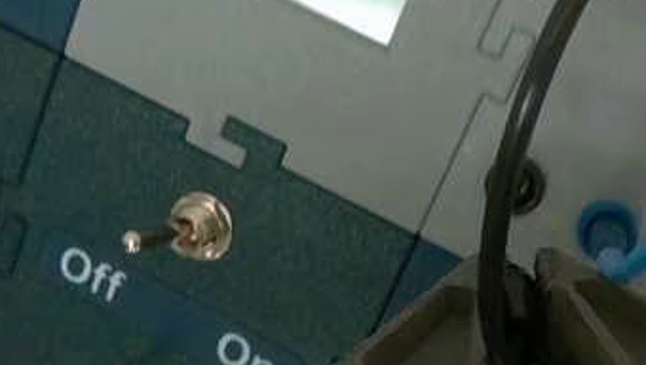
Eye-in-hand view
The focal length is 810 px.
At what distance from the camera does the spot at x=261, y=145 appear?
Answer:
~19.8 cm
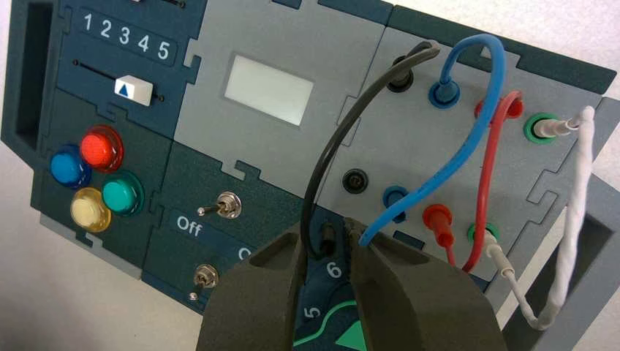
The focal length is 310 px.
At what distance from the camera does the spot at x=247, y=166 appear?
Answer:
~18.3 cm
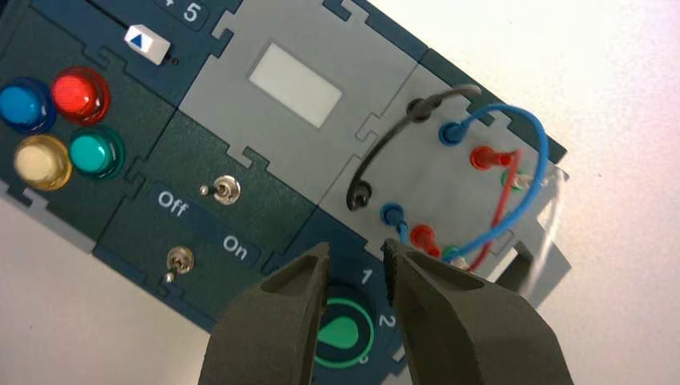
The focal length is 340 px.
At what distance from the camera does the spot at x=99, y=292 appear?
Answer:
~30.9 cm
